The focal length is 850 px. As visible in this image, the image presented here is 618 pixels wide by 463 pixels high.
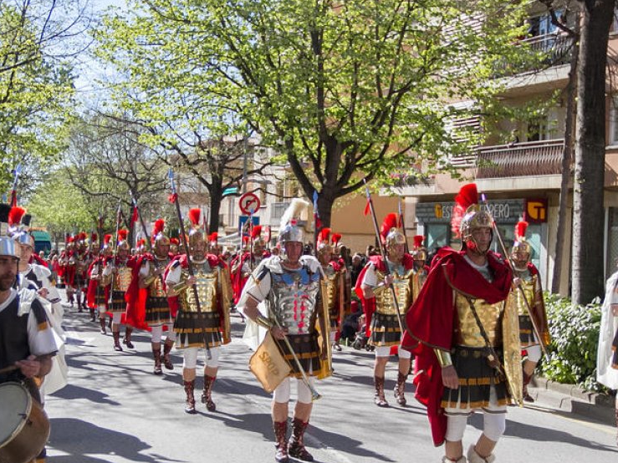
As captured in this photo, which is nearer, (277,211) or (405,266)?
(405,266)

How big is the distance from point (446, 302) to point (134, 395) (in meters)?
5.80

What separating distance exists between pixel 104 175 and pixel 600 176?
110 feet

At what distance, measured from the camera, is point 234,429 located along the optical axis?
28.3ft

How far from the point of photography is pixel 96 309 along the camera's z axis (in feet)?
74.4

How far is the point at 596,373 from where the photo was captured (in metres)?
9.59

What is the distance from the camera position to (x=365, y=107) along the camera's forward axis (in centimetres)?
2052

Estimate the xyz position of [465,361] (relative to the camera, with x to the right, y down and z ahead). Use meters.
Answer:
(1.11, 0.92, 5.99)

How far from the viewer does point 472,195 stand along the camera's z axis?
6270 millimetres

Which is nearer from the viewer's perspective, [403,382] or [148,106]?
[403,382]

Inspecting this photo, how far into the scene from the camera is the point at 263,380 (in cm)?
746

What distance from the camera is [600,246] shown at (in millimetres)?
11949

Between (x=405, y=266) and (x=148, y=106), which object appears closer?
(x=405, y=266)

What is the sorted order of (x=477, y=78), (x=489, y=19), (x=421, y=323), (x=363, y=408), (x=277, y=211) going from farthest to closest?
(x=277, y=211) > (x=477, y=78) > (x=489, y=19) > (x=363, y=408) > (x=421, y=323)

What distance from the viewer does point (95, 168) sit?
141ft

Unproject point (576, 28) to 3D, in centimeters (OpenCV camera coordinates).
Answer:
(501, -380, 1581)

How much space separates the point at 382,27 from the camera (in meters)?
19.9

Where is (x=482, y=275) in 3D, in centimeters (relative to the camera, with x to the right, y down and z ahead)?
(123, 31, 598)

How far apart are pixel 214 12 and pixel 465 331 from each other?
51.4ft

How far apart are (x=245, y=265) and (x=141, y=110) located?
288 inches

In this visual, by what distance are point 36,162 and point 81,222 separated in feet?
74.7

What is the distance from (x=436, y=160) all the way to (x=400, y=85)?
2638 mm

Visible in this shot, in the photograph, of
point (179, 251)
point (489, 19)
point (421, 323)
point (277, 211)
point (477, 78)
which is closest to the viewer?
point (421, 323)
